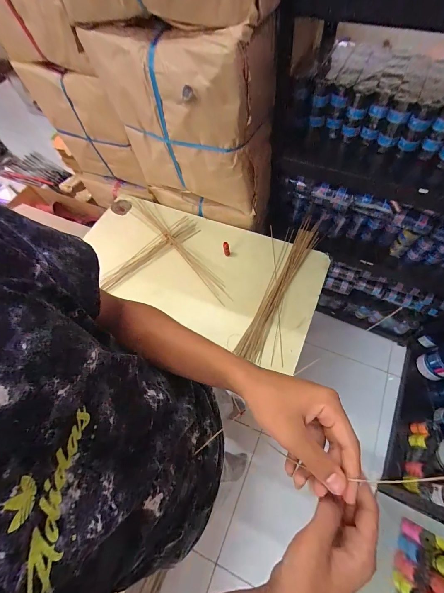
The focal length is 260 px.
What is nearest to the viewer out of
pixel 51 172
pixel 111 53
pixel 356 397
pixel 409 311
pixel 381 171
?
pixel 111 53

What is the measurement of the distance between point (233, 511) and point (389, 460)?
71.1 cm

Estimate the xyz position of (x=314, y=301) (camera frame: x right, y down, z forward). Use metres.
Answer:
(0.261, 0.012, 0.712)

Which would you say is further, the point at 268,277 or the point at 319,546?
the point at 268,277

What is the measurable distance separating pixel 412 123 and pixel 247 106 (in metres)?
0.440

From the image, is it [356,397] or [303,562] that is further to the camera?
[356,397]

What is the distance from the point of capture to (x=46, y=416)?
0.194 m

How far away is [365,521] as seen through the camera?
250 mm

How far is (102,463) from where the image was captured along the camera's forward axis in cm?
23.6

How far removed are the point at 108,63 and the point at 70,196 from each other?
80.9 cm

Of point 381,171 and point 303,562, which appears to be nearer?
point 303,562

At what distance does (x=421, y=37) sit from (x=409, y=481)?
1493 mm

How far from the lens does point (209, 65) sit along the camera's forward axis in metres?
0.490

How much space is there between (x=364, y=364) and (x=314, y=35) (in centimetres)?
137.1

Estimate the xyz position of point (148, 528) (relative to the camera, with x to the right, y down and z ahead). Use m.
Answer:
(-0.075, 0.241, 0.281)

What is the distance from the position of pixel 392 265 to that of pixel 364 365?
24.87 inches

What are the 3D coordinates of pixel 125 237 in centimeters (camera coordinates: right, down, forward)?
(-31.9, -19.9, 89.6)

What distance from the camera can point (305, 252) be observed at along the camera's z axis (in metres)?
0.790

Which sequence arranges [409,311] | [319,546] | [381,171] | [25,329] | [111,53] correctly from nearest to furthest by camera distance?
[25,329] → [319,546] → [111,53] → [381,171] → [409,311]

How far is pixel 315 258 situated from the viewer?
77.9 cm

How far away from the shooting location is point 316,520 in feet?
0.784

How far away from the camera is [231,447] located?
4.023ft

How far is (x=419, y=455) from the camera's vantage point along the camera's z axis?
101.7cm
